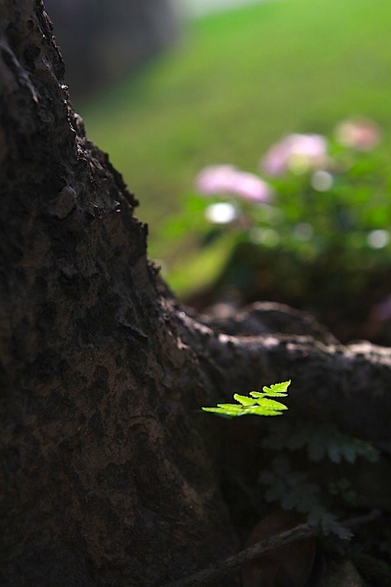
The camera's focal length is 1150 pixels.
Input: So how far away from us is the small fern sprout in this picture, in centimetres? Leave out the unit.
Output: 73.2
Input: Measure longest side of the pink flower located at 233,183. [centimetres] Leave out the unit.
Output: 8.4
